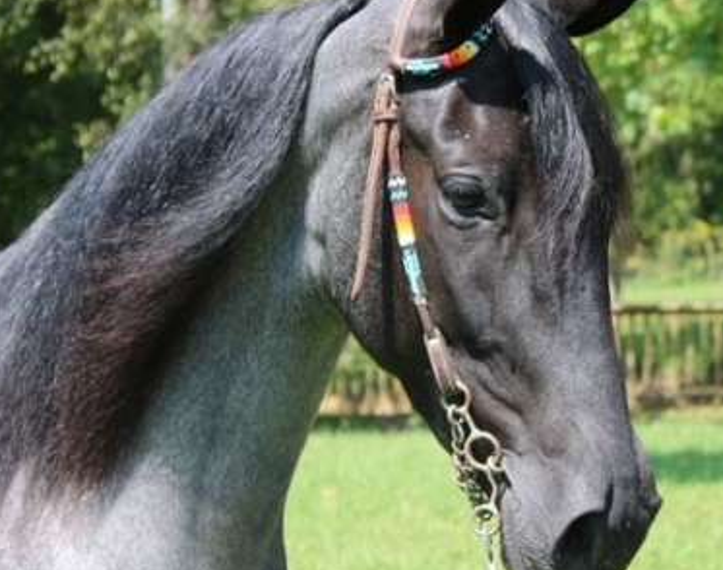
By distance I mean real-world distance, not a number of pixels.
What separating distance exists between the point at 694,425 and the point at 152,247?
20929 mm

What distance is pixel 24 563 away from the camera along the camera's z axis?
3531 millimetres

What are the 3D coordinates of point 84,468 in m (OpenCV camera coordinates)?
(-0.43, 0.28, 3.58)

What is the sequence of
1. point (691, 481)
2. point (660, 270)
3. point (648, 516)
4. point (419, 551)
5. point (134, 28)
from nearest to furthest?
point (648, 516), point (419, 551), point (691, 481), point (134, 28), point (660, 270)

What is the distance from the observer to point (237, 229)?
11.7 ft

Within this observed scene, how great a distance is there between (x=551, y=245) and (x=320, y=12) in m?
0.58

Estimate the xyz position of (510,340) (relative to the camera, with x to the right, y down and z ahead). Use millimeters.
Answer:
(215, 79, 3316)

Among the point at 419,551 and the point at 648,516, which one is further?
the point at 419,551

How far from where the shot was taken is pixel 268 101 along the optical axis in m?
3.54

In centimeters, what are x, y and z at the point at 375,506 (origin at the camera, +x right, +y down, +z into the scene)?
(9, 149, 1551)

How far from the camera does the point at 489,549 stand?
11.3 ft

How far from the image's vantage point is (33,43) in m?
33.2

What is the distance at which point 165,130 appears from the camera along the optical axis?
11.8ft

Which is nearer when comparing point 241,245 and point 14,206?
point 241,245

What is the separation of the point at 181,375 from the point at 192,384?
0.09ft

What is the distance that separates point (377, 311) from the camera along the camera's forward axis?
3.44m

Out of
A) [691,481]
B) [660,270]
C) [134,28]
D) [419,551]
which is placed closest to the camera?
[419,551]

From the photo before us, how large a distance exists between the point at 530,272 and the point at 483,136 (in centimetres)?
21

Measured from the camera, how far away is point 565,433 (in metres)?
3.25

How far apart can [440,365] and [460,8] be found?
0.52 metres

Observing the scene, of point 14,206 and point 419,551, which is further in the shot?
point 14,206

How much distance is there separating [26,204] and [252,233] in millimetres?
31685

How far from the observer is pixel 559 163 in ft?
10.9
